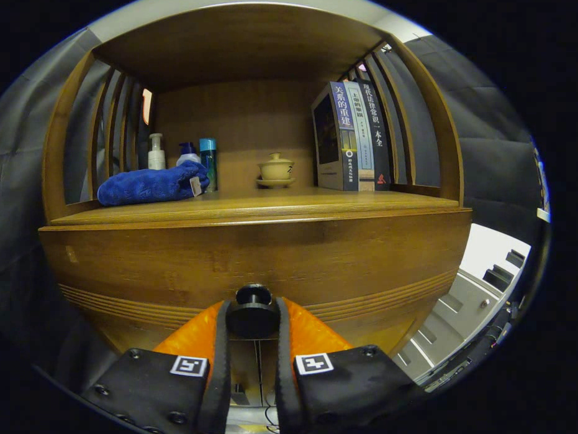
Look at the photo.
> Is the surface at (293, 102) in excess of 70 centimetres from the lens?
No.
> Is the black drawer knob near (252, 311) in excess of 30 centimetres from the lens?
No.
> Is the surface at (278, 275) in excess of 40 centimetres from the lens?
No.
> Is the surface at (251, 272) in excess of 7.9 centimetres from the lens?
Yes.
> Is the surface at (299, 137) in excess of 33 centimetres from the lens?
Yes.
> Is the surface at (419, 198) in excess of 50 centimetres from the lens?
No.
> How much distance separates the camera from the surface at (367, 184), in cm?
35.8 centimetres.
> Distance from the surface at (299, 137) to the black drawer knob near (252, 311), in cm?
52.7 centimetres.
